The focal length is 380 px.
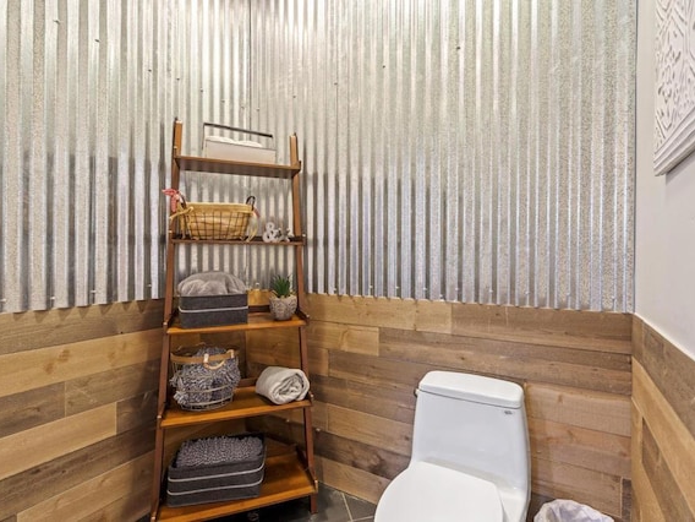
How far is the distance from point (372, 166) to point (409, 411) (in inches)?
49.1

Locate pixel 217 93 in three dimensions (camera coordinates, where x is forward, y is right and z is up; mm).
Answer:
(2165, -732, 942)

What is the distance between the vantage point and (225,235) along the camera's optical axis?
1869 millimetres

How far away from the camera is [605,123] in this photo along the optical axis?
143 cm

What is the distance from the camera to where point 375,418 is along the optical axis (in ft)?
6.43

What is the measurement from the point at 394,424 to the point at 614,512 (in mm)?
927

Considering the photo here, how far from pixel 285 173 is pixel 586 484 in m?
1.97

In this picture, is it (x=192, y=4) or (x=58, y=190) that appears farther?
(x=192, y=4)

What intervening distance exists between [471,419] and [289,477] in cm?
102

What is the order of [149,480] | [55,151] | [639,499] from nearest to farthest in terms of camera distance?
1. [639,499]
2. [55,151]
3. [149,480]

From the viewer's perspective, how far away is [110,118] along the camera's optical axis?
173 centimetres

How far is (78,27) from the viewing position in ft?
5.28

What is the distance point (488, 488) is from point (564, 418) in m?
0.46

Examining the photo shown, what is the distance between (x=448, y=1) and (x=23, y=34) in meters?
1.73

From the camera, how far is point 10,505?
4.72 feet

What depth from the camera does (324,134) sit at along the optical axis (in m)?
2.13

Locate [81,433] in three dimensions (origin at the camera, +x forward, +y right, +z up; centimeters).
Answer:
(165, -113, -73)

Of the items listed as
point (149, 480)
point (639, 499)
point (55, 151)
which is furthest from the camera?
point (149, 480)

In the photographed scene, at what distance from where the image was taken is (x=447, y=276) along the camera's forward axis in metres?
1.77

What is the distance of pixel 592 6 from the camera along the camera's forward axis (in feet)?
4.75

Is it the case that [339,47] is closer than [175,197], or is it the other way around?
[175,197]

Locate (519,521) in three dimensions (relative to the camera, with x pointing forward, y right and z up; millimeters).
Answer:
(1293, 593, -895)
